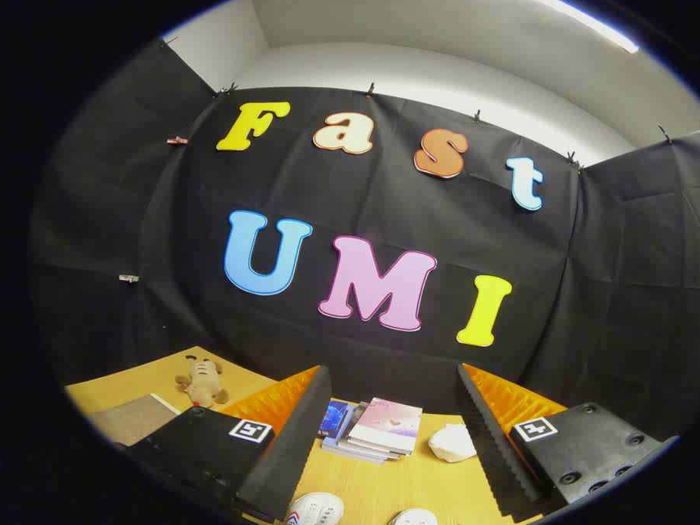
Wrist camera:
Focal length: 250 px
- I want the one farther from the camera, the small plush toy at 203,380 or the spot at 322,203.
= spot at 322,203
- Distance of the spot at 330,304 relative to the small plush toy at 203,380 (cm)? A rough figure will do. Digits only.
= 52
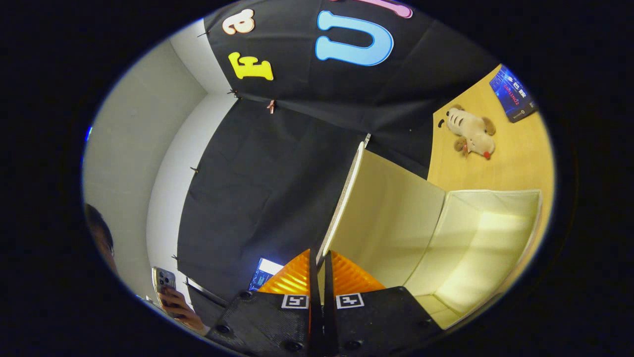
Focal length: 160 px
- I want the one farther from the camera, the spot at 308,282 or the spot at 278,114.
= spot at 278,114
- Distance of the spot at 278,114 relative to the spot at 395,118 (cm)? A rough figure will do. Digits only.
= 80
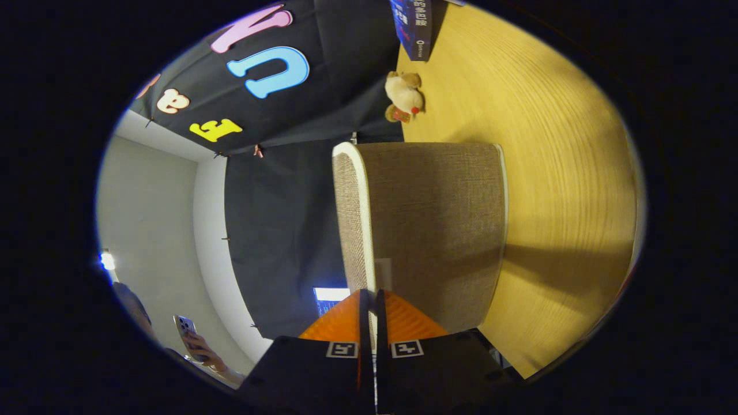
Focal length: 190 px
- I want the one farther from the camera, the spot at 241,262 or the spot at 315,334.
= spot at 241,262
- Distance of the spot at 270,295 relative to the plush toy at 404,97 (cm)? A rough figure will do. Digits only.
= 158
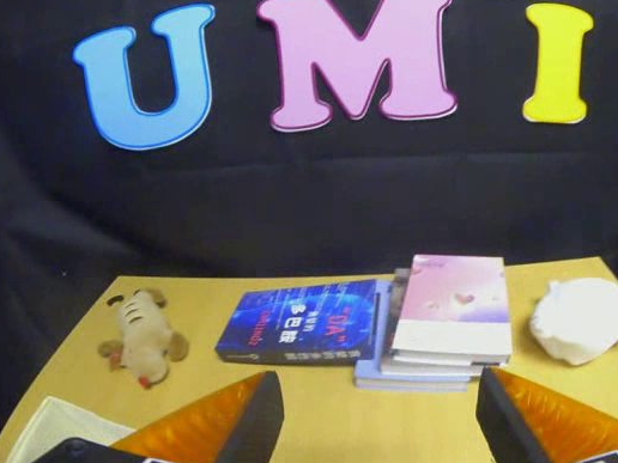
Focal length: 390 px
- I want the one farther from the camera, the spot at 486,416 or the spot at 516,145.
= spot at 516,145
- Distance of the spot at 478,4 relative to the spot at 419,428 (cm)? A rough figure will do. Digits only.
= 82
